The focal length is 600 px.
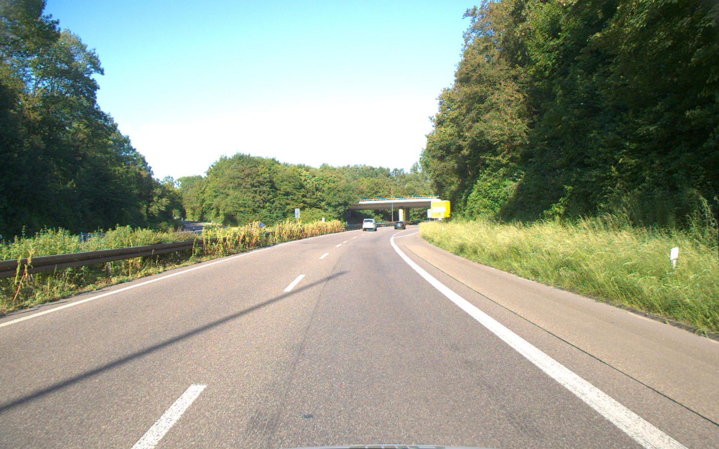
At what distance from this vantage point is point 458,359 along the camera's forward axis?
6.94 metres

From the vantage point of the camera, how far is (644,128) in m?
18.1

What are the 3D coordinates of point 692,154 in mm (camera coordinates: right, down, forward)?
(8986, -1746, 16624)

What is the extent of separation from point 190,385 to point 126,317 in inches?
174

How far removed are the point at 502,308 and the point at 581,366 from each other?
4.23 meters

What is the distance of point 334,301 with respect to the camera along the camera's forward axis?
1177 cm

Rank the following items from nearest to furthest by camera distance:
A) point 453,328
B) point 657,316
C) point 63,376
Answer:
point 63,376 < point 453,328 < point 657,316

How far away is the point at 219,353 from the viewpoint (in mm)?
7075

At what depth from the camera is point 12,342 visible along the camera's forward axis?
7.67 meters

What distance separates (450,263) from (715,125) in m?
9.41

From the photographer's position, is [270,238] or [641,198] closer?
[641,198]

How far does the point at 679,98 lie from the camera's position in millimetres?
17535

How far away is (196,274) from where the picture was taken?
17.2 m

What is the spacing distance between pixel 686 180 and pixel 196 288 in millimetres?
13347

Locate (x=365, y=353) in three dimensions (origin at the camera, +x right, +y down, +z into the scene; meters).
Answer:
(0.00, 1.49, 7.13)

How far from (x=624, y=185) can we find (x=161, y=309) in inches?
638

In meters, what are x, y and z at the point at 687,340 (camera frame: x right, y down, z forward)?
(4.30, 1.53, 8.07)

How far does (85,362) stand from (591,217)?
60.5 feet

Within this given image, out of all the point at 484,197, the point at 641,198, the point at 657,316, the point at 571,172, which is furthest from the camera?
the point at 484,197

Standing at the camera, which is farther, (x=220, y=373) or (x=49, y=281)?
(x=49, y=281)

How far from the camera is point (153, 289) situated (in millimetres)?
13392

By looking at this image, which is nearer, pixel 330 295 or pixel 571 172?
pixel 330 295

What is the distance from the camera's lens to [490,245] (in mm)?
24126
